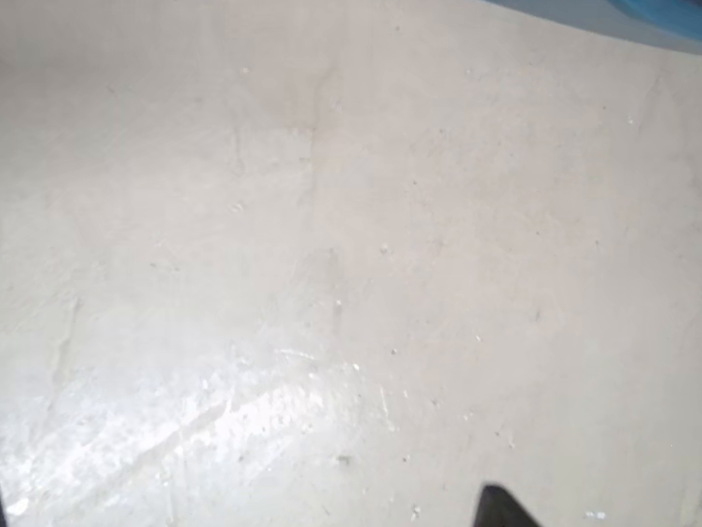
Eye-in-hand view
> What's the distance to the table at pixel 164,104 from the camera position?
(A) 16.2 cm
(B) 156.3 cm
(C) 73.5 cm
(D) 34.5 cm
(A) 16.2 cm
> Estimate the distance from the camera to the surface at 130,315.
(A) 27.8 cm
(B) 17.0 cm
(B) 17.0 cm
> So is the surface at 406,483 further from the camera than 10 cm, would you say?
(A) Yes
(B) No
(A) Yes
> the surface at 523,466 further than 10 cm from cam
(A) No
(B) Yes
(B) Yes
